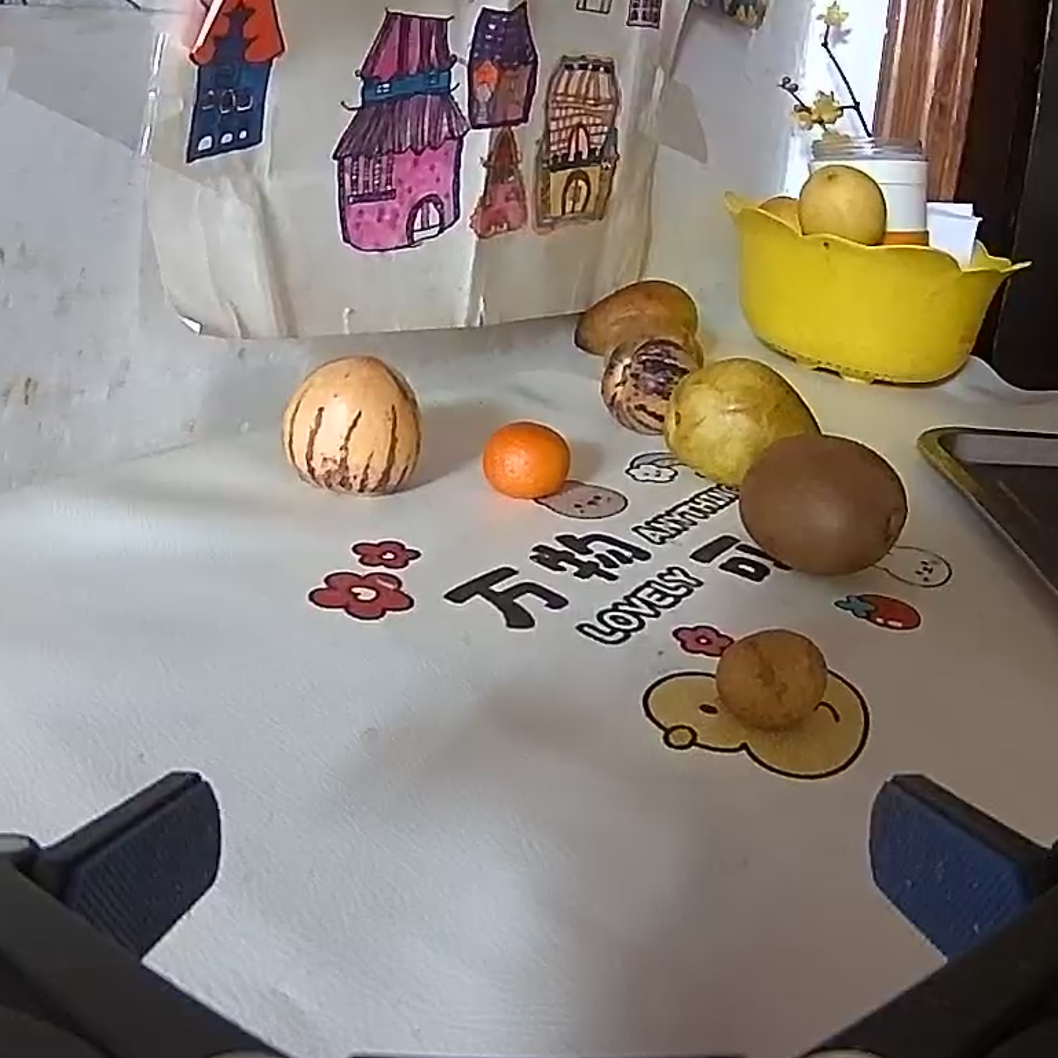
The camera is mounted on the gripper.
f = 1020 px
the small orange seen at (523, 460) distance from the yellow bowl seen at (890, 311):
33 centimeters
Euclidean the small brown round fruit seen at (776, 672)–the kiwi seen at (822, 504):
10 centimeters
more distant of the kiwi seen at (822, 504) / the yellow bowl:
the yellow bowl
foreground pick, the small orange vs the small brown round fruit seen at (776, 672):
the small brown round fruit
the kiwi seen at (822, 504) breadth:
6 centimeters
